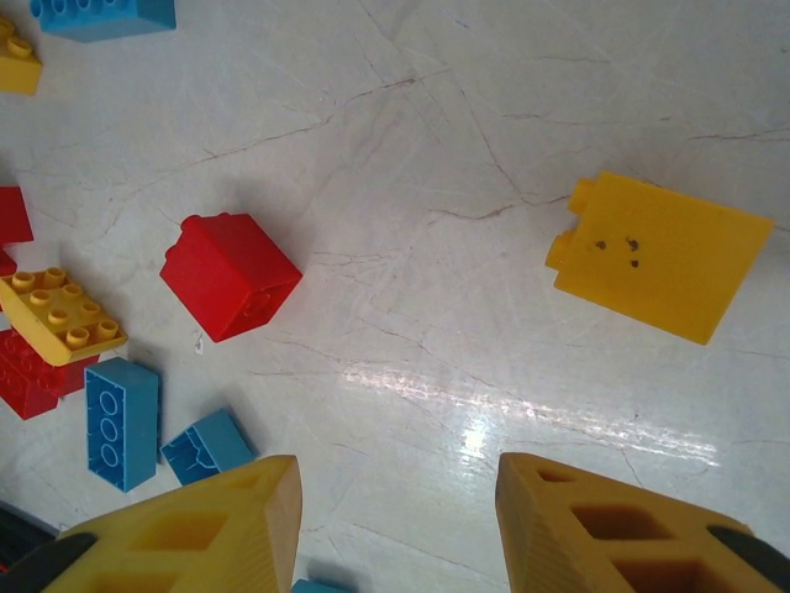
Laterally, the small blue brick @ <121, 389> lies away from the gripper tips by 13 cm left.
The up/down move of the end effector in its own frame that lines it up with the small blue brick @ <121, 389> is 7 cm down.
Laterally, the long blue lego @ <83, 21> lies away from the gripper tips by 13 cm left.
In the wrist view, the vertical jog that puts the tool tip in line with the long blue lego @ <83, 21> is 9 cm up.
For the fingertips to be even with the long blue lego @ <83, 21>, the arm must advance 17 cm.
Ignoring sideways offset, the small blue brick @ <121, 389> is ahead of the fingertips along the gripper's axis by 12 cm.
